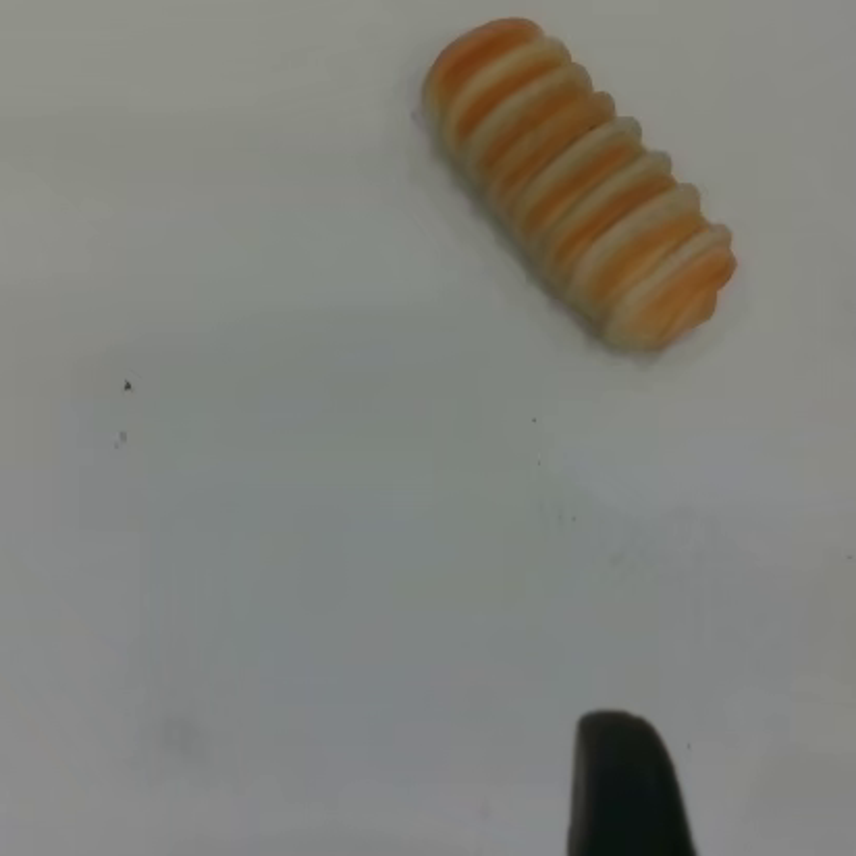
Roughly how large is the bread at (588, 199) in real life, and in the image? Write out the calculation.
Physical size ≈ 14.5 cm
Edge pixels: (452, 41), (697, 324)
Size in pixels = √((697 - 452)² + (324 - 41)²) = 374 px
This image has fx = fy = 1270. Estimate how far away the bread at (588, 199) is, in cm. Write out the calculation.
Depth = focal length × physical size / size in pixels = 1270 × 14.5 / 374 = 49.2 cm
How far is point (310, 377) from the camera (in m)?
0.482
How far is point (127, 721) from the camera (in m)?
0.436
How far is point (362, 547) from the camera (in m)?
0.462
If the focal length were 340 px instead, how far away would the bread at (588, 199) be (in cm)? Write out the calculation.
Depth = focal length × physical size / size in pixels = 340 × 14.5 / 374 = 13.2 cm
